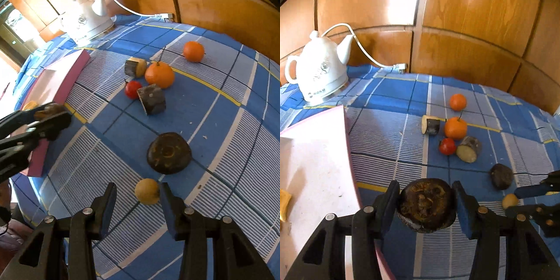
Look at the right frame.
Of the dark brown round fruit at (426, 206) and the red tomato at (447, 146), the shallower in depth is the dark brown round fruit.
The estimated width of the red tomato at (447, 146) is 0.026 m.
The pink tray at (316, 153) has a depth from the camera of 0.168 m.
